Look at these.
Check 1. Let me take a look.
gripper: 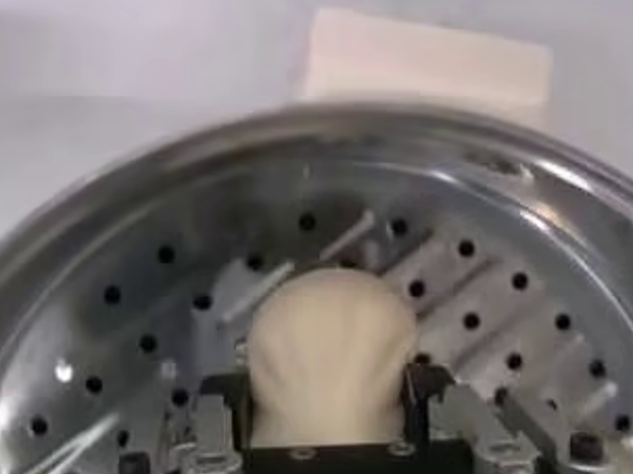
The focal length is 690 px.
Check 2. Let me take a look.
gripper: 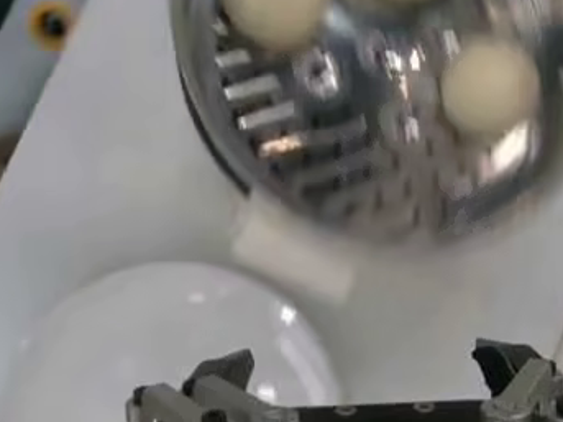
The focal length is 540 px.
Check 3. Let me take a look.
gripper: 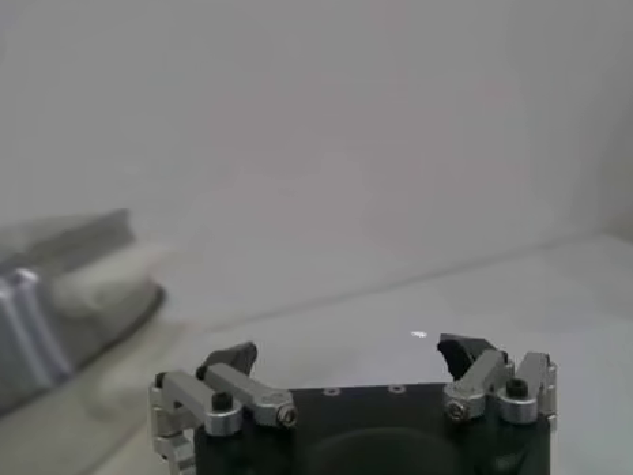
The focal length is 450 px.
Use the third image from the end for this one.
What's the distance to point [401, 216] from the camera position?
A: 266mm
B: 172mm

A: 266mm

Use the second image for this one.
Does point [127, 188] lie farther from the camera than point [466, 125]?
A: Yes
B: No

A: Yes

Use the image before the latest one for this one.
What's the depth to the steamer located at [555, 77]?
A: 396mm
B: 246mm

A: 396mm

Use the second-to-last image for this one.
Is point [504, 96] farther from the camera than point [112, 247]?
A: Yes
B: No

B: No

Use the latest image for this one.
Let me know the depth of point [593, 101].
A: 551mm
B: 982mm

A: 551mm

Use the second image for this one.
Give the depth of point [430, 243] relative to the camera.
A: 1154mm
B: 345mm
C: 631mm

B: 345mm

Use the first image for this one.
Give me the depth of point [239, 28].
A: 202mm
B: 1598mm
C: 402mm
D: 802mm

C: 402mm

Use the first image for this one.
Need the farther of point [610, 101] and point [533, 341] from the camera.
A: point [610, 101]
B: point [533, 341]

A: point [610, 101]

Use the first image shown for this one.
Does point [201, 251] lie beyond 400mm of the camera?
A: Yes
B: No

B: No

